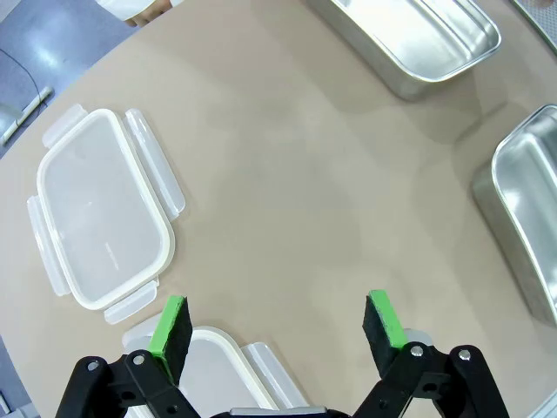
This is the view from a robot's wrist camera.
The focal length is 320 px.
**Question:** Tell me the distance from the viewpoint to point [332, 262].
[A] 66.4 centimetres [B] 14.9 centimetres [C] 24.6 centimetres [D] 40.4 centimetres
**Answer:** C

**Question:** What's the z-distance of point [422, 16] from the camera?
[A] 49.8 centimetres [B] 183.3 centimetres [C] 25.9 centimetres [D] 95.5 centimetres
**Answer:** C

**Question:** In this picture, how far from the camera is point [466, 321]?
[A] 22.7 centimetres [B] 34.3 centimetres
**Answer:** A

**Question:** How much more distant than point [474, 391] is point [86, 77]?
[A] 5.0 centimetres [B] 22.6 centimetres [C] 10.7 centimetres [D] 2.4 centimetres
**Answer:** B

